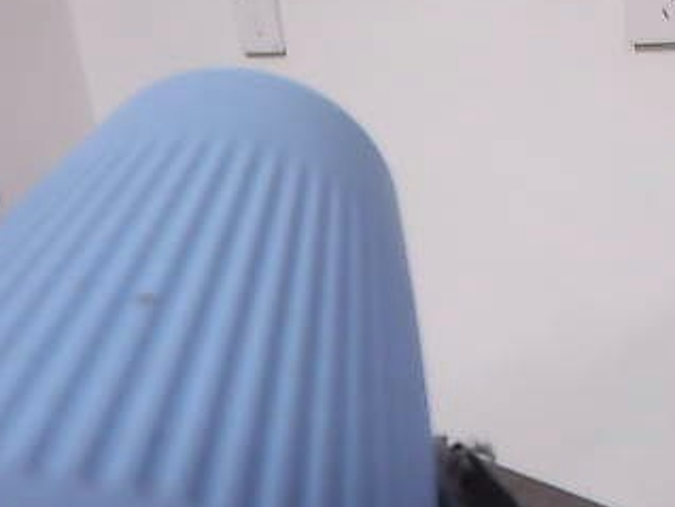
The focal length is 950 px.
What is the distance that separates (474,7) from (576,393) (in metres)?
0.374

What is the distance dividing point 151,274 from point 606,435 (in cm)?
85.9

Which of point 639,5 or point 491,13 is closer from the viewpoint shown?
point 639,5

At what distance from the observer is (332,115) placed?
0.153 meters

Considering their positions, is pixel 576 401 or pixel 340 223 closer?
pixel 340 223

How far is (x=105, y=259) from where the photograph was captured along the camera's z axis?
0.106 m

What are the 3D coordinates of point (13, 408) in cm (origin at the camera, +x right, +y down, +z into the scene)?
(-2.8, 1.3, 8.5)

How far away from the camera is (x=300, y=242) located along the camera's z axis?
0.384 feet

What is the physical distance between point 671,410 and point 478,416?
0.744 feet

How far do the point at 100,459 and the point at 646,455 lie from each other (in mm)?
867

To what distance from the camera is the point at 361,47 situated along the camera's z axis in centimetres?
94.1

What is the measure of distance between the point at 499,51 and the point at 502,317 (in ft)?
0.850

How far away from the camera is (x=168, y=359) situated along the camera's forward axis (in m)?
0.094

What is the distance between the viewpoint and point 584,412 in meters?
0.905

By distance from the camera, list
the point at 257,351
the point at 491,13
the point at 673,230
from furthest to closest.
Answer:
the point at 491,13 → the point at 673,230 → the point at 257,351

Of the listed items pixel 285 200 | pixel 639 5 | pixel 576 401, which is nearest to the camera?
pixel 285 200

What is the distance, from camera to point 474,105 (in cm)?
87.4

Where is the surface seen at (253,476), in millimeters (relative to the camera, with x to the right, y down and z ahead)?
(-7, 20, 86)

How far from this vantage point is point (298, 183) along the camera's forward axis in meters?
0.129

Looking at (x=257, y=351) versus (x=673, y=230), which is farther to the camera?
(x=673, y=230)

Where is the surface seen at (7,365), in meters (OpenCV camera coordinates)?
(-0.030, 0.010, 0.091)

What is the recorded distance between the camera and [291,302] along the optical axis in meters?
0.107

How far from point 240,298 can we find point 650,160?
718 mm
